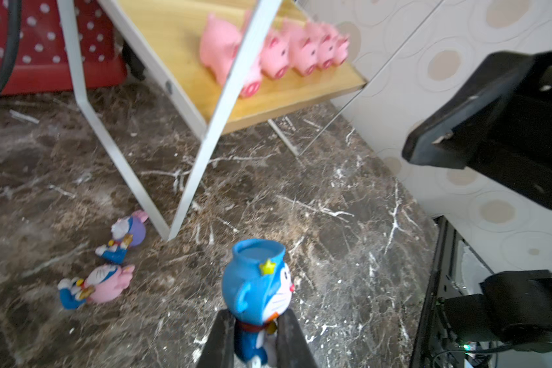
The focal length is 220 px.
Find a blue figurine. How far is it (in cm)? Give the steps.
Location: (258, 287)
Edge pixels: (230, 310), (291, 297)
Size in the image = √((291 − 230)² + (310 − 297)²) = 62 px
True size ≈ 2.4 cm
Distance = focal length × true size ÷ size in the image = 220 × 2.4 ÷ 62 = 8.5 cm
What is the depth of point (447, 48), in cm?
49.1
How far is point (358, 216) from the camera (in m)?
0.43
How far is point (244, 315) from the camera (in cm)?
7.9
